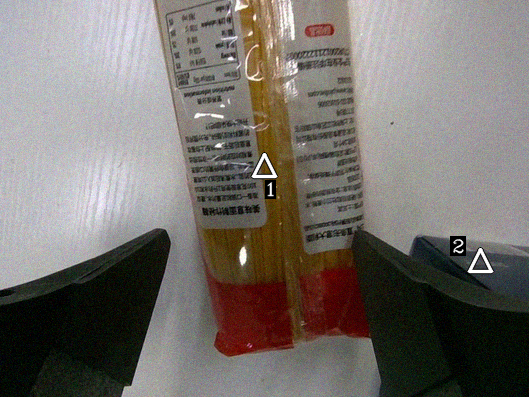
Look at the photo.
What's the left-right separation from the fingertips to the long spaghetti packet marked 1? 0.003 metres right
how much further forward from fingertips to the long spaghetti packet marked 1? 0.017 metres
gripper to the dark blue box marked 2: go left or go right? Right
